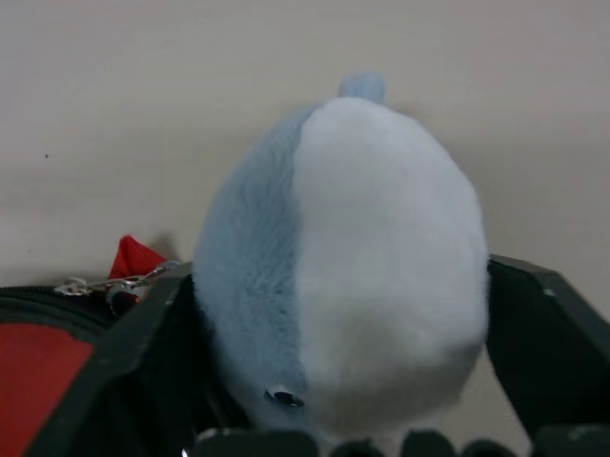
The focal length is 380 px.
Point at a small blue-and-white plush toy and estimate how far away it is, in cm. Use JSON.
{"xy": [339, 262], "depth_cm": 6.8}
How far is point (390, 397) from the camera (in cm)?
7.2
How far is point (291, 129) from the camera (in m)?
0.074
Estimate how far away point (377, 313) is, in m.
0.067
